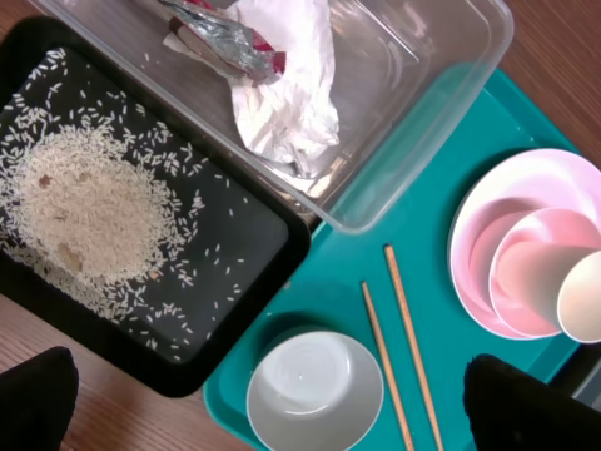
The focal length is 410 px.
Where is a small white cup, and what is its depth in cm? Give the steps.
Pixel: (576, 283)
Opposite edges: (562, 330), (572, 246)
Size in pixels = sqrt((572 - 562)^2 + (330 - 246)^2) = 85 px
Physical size: about 6.8 cm
Depth = focal length * physical size / size in pixels = 410 * 6.8 / 85 = 32.8 cm
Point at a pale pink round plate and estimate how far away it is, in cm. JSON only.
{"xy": [545, 179], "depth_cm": 39.2}
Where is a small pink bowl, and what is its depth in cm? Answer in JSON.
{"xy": [560, 226], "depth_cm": 36.7}
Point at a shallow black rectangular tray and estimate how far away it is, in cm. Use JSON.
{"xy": [39, 35], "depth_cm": 31.2}
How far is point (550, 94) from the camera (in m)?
0.393
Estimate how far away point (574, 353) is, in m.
0.428
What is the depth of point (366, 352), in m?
0.350
